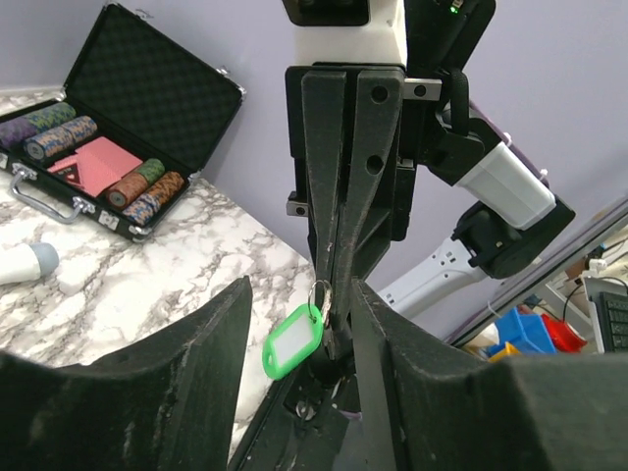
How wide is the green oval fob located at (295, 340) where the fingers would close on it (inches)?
0.8 in.
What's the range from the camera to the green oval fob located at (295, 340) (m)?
0.169 m.
